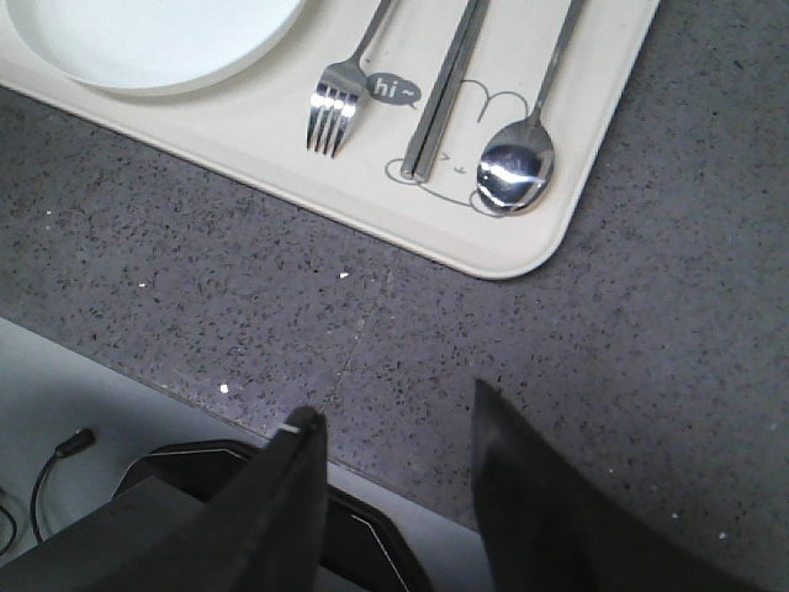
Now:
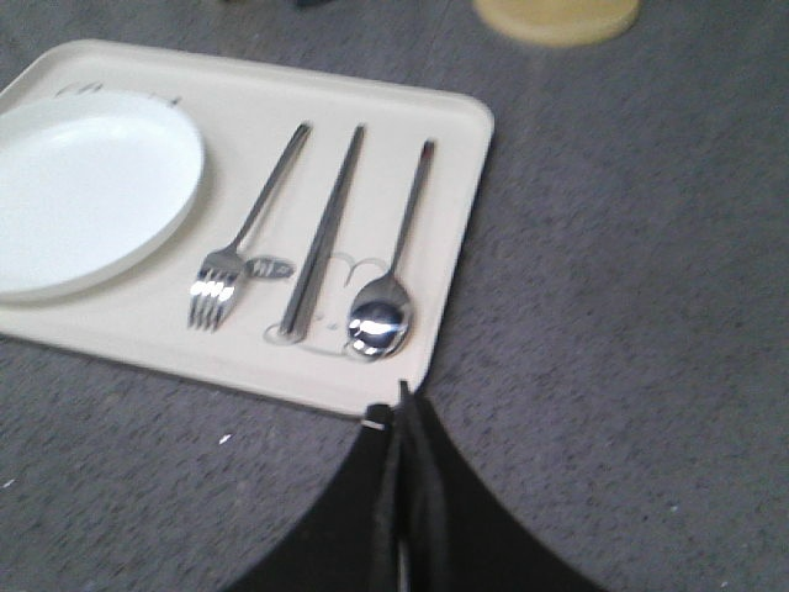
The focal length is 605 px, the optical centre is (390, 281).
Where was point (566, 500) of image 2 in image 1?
[690, 394]
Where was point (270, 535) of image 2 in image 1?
[383, 378]
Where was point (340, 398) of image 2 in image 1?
[462, 255]
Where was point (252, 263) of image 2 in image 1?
[374, 79]
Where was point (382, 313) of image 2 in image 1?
[517, 160]
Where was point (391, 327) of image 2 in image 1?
[526, 178]
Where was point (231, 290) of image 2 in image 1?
[351, 113]
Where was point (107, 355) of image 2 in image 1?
[226, 170]
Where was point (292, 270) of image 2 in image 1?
[419, 94]
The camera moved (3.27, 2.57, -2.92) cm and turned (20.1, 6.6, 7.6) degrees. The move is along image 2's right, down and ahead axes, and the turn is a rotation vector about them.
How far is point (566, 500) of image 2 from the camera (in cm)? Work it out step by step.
In image 1: (690, 394)
Lens distortion: small
With the camera's turn undone = (690, 394) rotated by (-20.1, -6.6, -7.6) degrees = (666, 584)
Shift in x = 666 - 566 = 100 px
Pixels from centre = 666 - 390 = 276 px
Depth = (focal length × move right - pixels from centre × move ahead) / shift = (605 × 3.27 - 276 × (-2.92)) / 100 = (1978.35 - (-805.92)) / 100 = 2784.27 / 100 = 27.8 cm
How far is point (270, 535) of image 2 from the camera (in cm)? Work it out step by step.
In image 1: (383, 378)
Lens distortion: small
With the camera's turn undone = (383, 378) rotated by (-20.1, -6.6, -7.6) degrees = (337, 626)
Shift in y = 626 - 535 = 91 px
Pixels from centre = 626 - 281 = 345 px
Depth = (focal length × move down - pixels from centre × move ahead) / shift = (605 × 2.57 - 345 × (-2.92)) / 91 = (1554.85 - (-1007.4)) / 91 = 2562.25 / 91 = 28.2 cm
